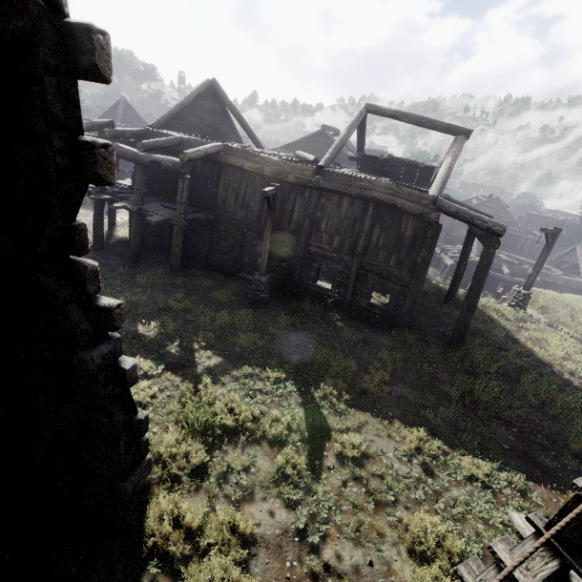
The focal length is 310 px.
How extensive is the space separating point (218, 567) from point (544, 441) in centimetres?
865

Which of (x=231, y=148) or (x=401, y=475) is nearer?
(x=401, y=475)

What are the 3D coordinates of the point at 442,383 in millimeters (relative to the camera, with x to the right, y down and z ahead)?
(4903, 2980, 9974)

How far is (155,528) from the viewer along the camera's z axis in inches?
183

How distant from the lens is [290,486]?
19.8 ft

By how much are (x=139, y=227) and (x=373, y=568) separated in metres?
14.1

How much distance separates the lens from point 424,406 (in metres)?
8.80

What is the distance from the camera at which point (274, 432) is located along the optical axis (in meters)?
7.00

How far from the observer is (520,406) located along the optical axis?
9.55 metres

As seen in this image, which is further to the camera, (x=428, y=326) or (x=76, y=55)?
(x=428, y=326)

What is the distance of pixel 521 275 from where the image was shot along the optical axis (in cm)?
2885

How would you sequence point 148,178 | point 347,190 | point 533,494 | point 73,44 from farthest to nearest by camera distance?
point 148,178 → point 347,190 → point 533,494 → point 73,44

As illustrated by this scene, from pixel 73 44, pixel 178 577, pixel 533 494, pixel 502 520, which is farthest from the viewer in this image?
pixel 533 494

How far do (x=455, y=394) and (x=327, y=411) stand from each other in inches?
166

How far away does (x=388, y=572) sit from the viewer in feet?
16.6

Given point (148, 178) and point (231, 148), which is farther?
point (148, 178)

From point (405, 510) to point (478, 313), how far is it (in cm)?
1285

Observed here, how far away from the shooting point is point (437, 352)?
38.0ft

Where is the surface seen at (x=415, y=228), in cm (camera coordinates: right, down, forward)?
(466, -234, 1144)

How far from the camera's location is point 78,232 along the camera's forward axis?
10.4 ft

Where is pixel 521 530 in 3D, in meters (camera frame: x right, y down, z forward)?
(4.34, 4.52, 5.84)

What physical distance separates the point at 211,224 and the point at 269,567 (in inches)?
509

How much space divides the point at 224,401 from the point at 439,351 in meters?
8.19
